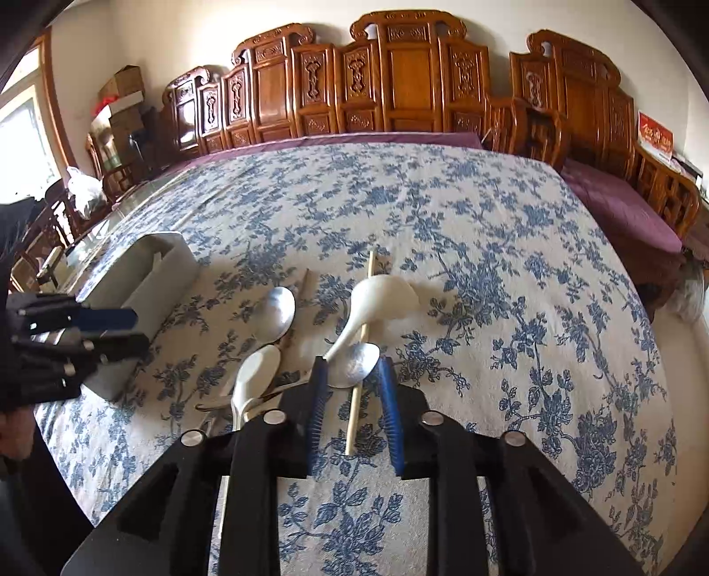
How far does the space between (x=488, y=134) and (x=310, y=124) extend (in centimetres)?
83.0

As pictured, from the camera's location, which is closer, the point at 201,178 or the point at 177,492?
the point at 177,492

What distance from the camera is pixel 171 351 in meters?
0.221

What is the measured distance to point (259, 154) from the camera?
637 millimetres

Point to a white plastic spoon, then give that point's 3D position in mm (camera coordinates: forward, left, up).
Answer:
(252, 372), at (177, 70, -51)

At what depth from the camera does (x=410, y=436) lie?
0.073 meters

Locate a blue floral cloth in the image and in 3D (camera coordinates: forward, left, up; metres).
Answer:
(443, 221), at (0.310, -0.110, 0.095)

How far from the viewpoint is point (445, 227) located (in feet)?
0.987

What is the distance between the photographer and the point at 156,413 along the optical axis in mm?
177

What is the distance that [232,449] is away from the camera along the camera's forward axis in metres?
0.066

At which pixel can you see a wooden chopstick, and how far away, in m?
[356,403], 0.172 m

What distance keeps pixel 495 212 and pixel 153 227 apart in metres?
0.612

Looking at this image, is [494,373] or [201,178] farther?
[201,178]

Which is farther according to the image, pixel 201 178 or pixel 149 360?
pixel 201 178

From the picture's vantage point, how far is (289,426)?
7.5 centimetres

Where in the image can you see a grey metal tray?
(150, 270)

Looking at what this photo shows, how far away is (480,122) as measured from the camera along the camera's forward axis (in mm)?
900

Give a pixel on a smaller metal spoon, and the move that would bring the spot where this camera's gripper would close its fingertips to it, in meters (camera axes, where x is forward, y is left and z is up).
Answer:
[354, 363], offset (0.060, 0.000, -0.009)

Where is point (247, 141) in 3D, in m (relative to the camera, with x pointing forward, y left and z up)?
(1.267, 0.592, 0.886)

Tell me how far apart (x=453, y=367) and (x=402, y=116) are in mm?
1195

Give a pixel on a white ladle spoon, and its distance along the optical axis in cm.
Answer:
[380,297], 20.7 cm

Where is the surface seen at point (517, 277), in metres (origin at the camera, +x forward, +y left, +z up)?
(0.235, -0.163, 0.021)

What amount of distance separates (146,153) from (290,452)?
2102 mm
